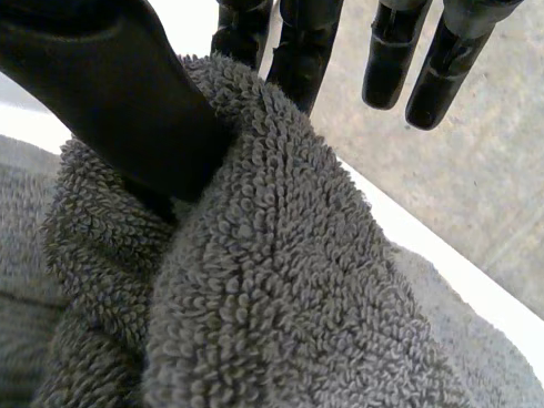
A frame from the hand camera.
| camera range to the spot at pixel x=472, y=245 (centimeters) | 60.3 |
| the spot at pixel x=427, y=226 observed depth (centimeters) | 64.1 |
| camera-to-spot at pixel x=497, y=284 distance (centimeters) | 58.0 |
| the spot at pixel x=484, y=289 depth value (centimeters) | 51.9 |
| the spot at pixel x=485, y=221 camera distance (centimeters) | 59.5 |
